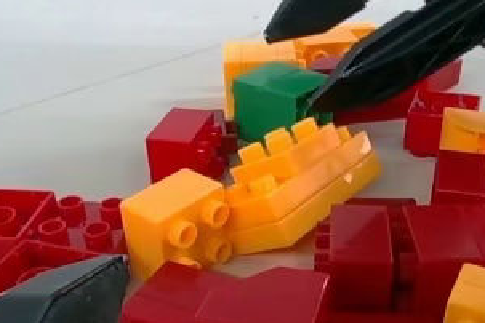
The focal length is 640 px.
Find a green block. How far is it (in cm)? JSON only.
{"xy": [274, 91], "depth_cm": 27.5}
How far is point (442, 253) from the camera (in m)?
0.18
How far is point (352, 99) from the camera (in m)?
0.27
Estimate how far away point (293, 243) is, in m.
0.24
